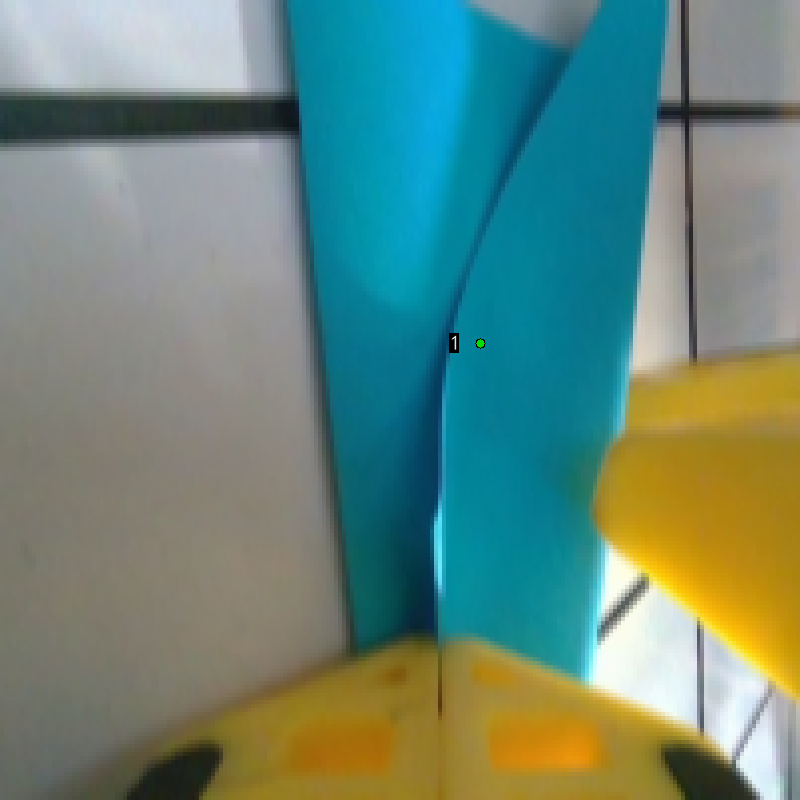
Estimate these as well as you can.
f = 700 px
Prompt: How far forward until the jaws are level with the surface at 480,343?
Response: I'd say 0.8 inches.

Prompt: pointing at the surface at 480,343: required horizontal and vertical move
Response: Approximately 0.2 inches right and 1.5 inches up.

